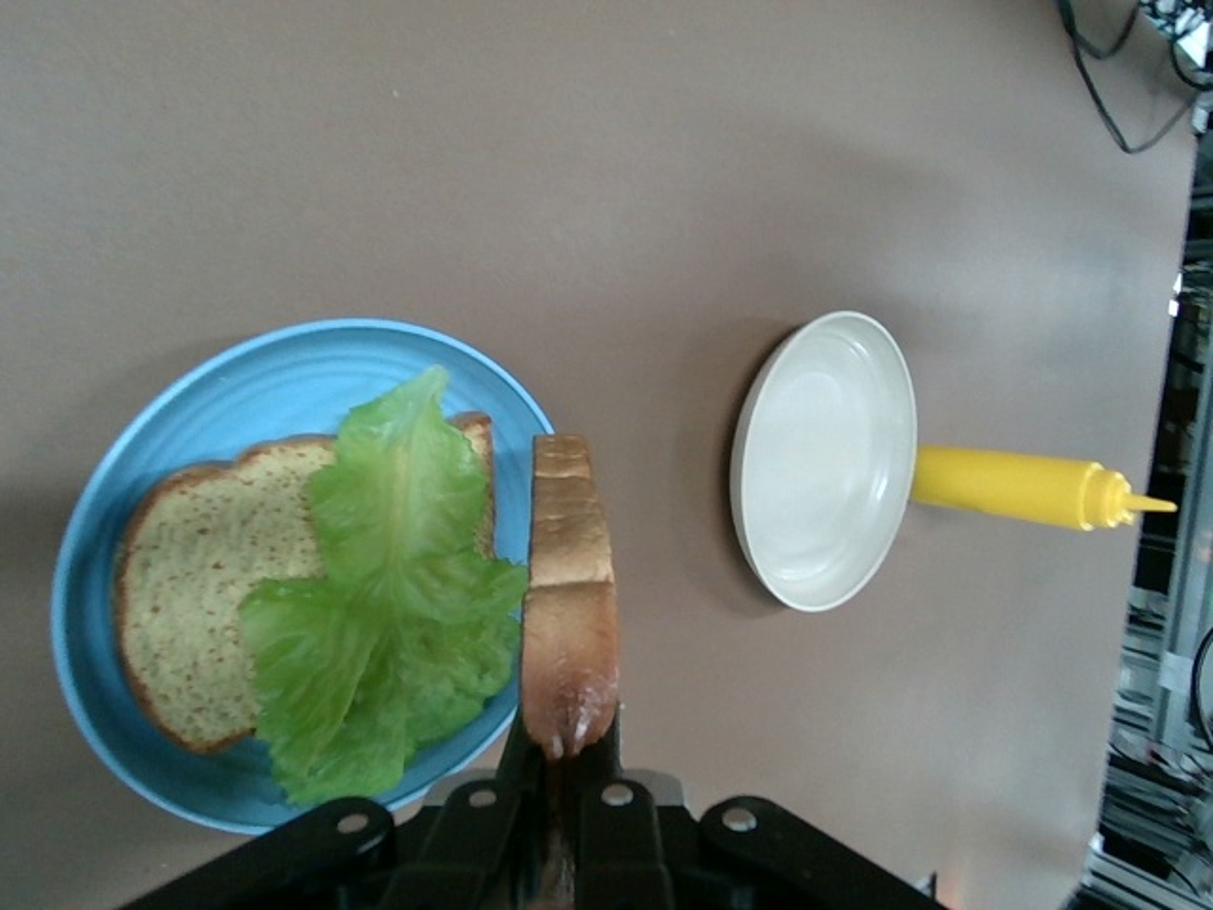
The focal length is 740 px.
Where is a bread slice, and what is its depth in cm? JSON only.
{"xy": [217, 529], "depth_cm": 25.8}
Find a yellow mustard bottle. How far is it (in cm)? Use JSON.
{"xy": [1033, 488], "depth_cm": 51.6}
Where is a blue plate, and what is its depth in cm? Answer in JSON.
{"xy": [292, 380], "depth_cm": 26.9}
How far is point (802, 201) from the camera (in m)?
0.464
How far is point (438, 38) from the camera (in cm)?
29.9
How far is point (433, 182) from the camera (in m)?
0.306
